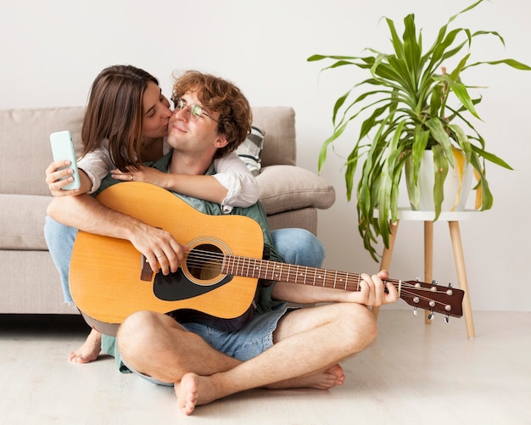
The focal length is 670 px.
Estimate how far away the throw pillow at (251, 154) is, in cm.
254.9
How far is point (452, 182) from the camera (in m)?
2.381
